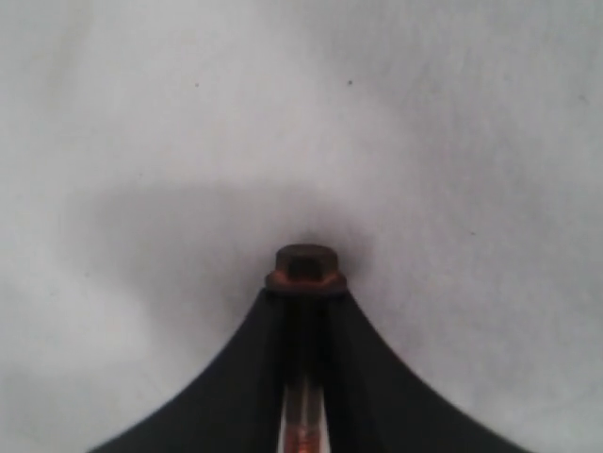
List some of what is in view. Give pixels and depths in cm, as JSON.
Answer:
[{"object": "bolt", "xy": [305, 264], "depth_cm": 11.1}]

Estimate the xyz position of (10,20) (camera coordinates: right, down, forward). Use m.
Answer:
(-0.093, -0.059, 0.149)

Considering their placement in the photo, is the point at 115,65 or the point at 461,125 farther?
the point at 115,65

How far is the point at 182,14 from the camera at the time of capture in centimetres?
12.9

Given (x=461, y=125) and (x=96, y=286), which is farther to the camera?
(x=96, y=286)

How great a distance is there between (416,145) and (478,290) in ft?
0.12

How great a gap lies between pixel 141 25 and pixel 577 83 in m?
0.11

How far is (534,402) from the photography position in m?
0.11

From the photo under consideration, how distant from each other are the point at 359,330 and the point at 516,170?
5.1 centimetres

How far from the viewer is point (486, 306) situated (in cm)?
10.9

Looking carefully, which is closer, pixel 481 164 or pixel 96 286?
pixel 481 164

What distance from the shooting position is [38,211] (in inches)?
5.78

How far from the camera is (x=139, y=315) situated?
0.14m

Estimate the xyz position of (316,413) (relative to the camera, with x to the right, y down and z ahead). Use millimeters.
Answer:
(3, 49, 111)

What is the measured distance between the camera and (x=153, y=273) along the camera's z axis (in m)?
0.14

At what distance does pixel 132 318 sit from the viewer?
0.14 m

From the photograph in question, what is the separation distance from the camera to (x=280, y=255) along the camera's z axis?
0.380 ft

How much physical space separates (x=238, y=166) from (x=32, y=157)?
7.0cm
